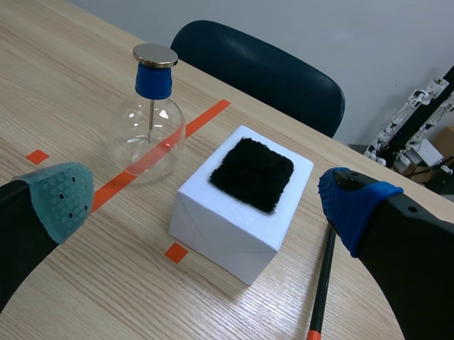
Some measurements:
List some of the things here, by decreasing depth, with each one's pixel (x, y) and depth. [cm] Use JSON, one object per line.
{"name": "white box", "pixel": [424, 149], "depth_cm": 170.3}
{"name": "dark blue chair", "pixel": [268, 74], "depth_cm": 62.5}
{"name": "clear glass flask", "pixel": [147, 139], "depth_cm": 32.1}
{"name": "black fur patch", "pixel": [257, 176], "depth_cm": 30.4}
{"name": "black rod", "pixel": [318, 312], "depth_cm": 27.8}
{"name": "white box", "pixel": [242, 239], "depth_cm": 26.3}

